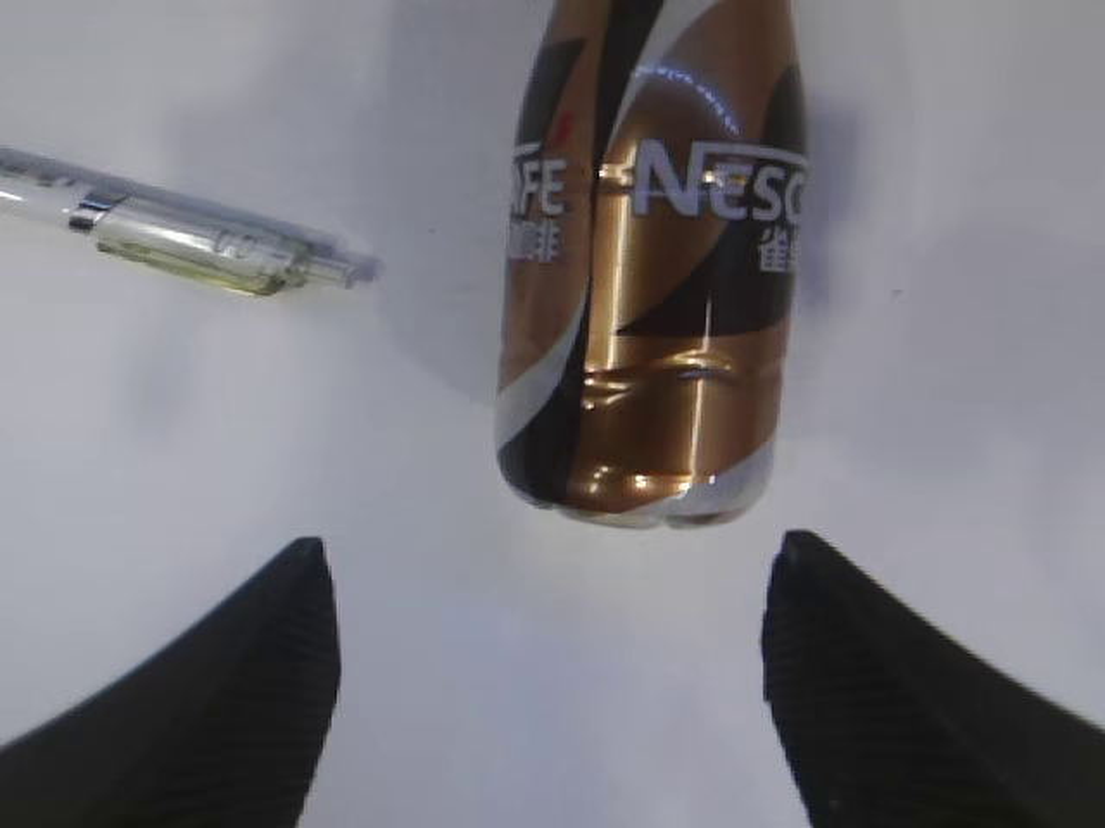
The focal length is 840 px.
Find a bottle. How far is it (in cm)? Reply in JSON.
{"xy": [653, 249], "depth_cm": 14.7}
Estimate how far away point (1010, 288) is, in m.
0.20
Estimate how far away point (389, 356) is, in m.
0.21
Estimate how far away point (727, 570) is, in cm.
21.9
